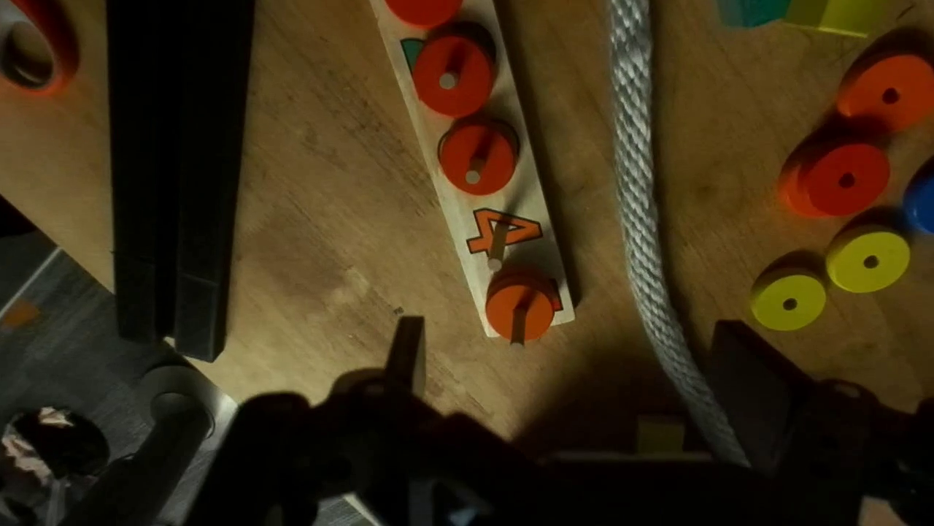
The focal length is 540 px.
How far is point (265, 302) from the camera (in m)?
0.33
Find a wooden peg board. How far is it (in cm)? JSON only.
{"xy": [516, 203], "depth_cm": 27.3}
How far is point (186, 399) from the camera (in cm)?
145.9
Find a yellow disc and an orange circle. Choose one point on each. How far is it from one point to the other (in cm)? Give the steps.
Yellow disc: pixel (870, 253), depth ≈ 27.0 cm
Orange circle: pixel (452, 57), depth ≈ 23.5 cm
Offset in the image plane ≈ 22.6 cm
Depth offset = 27.0 − 23.5 = 3.5 cm
Straight-line distance = √(offset in the image plane² + depth offset²) = √(22.6² + 3.5²) = 22.9 cm
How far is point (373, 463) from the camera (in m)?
0.12
